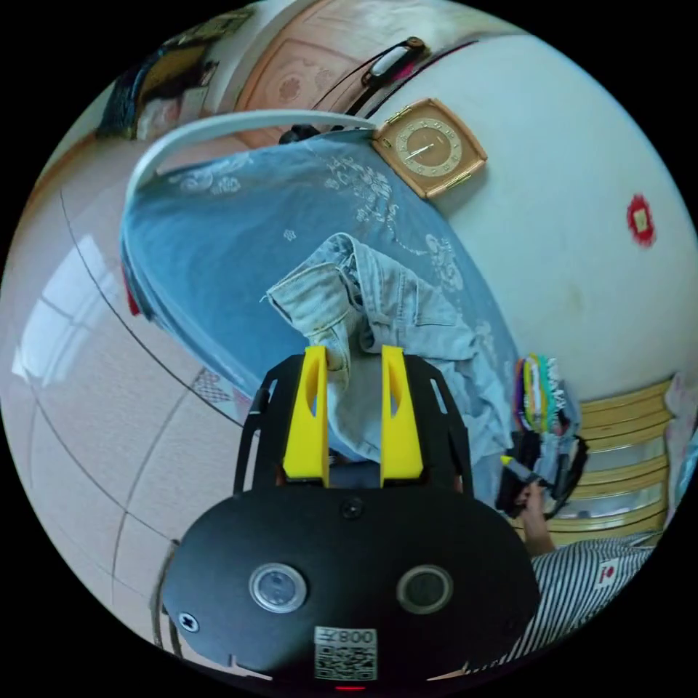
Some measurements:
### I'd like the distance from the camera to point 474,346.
about 57.5 cm

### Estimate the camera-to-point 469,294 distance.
about 82.3 cm

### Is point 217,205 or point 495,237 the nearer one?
point 217,205

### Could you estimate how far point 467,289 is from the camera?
about 81.8 cm

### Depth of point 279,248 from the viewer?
about 32.5 cm

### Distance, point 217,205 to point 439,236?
about 84.3 cm

